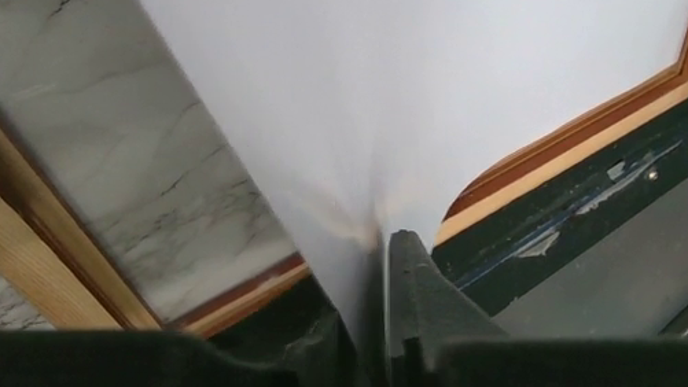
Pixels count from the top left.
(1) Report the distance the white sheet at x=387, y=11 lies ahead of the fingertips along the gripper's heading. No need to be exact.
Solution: 3 inches.
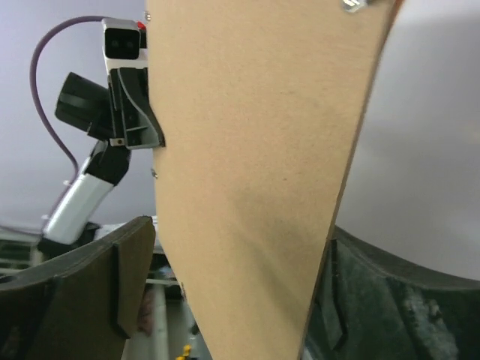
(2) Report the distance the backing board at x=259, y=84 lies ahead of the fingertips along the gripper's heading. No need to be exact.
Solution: 2 inches.
